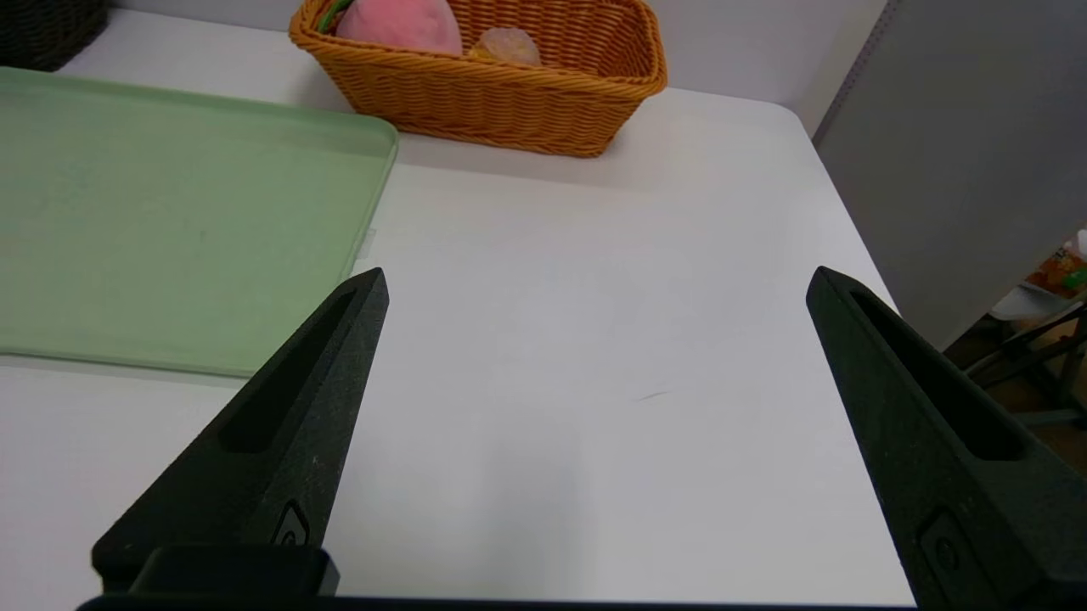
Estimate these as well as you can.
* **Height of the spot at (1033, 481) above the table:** 21.7 centimeters
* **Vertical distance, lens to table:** 27.4 centimeters
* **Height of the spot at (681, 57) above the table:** 3.3 centimeters
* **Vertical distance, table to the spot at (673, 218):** 0.0 centimeters
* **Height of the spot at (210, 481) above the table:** 20.5 centimeters
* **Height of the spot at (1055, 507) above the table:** 21.8 centimeters
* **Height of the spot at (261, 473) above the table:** 20.5 centimeters
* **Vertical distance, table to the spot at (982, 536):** 21.3 centimeters
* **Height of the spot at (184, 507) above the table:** 20.6 centimeters
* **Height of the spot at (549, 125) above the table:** 3.3 centimeters
